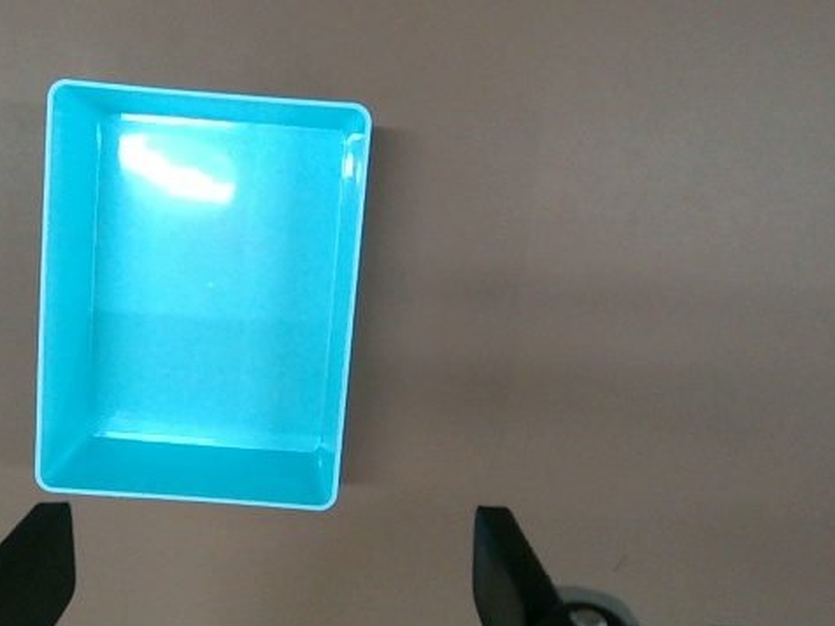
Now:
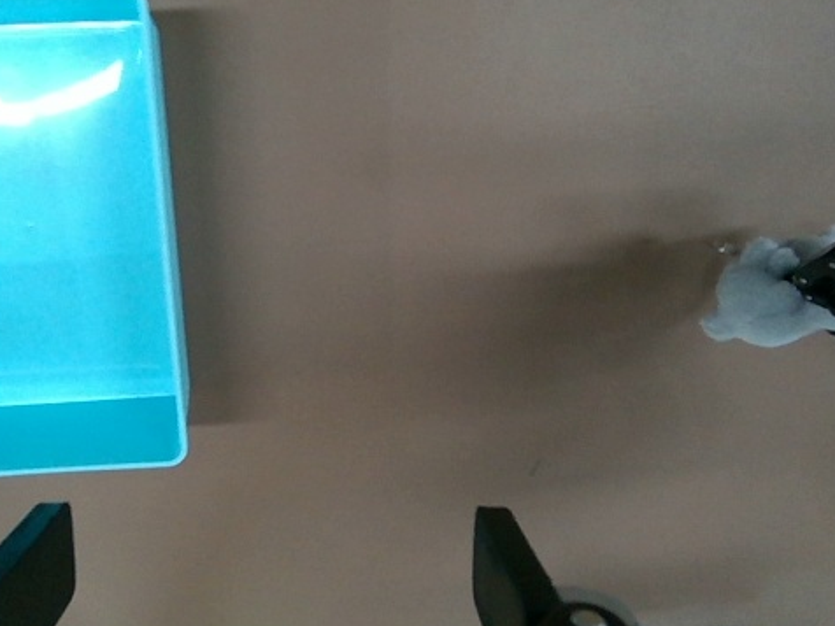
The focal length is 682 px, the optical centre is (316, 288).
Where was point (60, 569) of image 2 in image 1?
on the gripper
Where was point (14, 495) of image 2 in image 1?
[147, 527]
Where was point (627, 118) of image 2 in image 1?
[728, 257]
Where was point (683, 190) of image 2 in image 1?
[772, 324]
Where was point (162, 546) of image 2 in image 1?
[270, 594]
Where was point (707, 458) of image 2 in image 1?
[781, 575]
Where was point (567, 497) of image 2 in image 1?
[647, 595]
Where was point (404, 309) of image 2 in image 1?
[520, 399]
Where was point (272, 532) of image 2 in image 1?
[373, 593]
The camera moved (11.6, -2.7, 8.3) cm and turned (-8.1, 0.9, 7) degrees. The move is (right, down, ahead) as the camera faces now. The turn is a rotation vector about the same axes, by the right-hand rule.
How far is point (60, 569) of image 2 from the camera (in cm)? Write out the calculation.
Same point in image 1: it moves with the camera, so can't triangulate
Depth by eye ≈ 14.5 cm
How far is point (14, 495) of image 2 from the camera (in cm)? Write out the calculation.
Same point in image 1: (147, 527)
Lens distortion: small
Without the rotation = (147, 527) rotated by (8.1, -0.9, -7) degrees = (166, 443)
Shift in x = 166 − 14 = 152 px
Pixels from centre = 166 − 316 = -150 px
Depth = (focal length × move right − pixels from centre × move ahead) ÷ shift = (682 × 11.6 − (-150) × 8.3) ÷ 152 = (7911.2 − (-1245)) ÷ 152 = 9156.2 ÷ 152 = 60.2 cm
